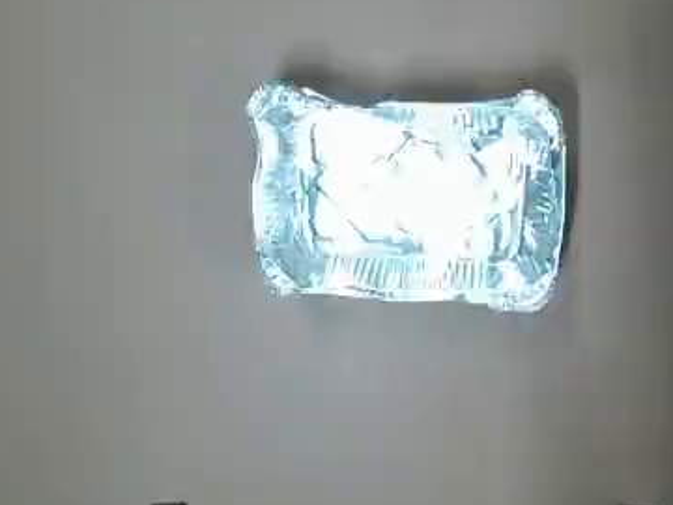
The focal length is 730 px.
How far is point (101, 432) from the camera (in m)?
0.647
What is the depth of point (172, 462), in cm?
65.0
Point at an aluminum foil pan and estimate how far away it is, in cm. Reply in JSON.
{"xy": [391, 199], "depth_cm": 55.9}
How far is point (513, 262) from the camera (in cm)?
54.8
